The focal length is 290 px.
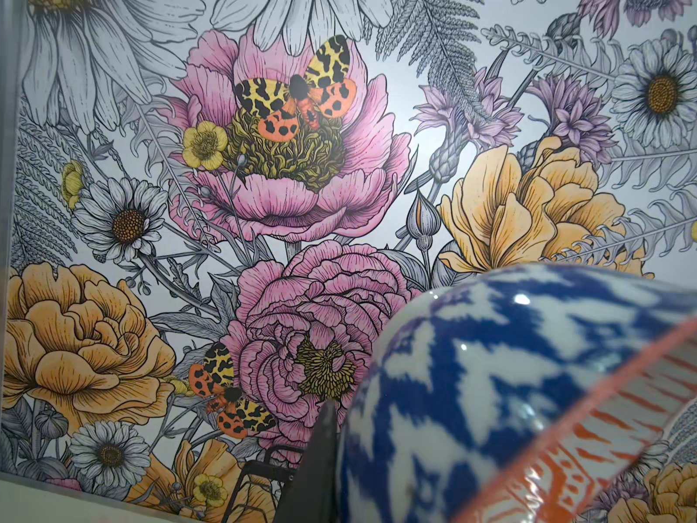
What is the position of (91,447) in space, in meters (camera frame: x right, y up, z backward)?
(-0.416, -0.282, -0.491)

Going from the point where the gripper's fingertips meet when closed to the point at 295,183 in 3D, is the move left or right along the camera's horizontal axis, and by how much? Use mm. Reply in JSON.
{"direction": "left", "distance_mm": 73}

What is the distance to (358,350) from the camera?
45.0cm

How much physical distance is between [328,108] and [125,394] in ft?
1.663

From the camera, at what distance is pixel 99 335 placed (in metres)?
0.449

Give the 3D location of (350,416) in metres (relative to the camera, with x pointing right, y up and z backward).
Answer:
(0.001, -0.035, -0.073)

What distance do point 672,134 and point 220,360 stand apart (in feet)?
2.296

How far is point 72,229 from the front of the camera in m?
0.413

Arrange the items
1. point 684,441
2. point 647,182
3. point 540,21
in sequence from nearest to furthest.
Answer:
point 540,21 < point 647,182 < point 684,441

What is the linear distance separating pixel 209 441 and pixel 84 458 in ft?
0.688

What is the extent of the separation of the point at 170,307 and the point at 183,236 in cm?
10.3

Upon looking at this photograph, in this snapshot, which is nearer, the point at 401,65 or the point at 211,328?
the point at 401,65

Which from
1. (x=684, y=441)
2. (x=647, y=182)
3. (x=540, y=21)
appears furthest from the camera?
(x=684, y=441)

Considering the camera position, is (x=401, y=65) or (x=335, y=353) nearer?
(x=401, y=65)

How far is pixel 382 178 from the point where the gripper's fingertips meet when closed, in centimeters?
34.4

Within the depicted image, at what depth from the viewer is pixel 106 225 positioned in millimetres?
412

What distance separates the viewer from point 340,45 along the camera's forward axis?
1.199 ft

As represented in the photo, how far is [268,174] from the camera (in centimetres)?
39.8

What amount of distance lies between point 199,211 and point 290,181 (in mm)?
133

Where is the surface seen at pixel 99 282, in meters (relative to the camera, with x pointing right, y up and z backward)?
(-0.359, -0.028, -0.430)

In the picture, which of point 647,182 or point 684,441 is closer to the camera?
point 647,182

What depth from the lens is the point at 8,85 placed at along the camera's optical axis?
364mm

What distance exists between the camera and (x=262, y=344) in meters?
0.449

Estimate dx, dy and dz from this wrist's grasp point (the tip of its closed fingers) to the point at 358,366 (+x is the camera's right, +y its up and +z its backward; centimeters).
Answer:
(1.4, -10.2, -35.9)

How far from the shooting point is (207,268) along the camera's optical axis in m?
0.425

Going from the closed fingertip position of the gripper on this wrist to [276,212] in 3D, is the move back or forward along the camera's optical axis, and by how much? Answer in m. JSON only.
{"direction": "forward", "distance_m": 0.313}

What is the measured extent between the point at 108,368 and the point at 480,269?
0.578m
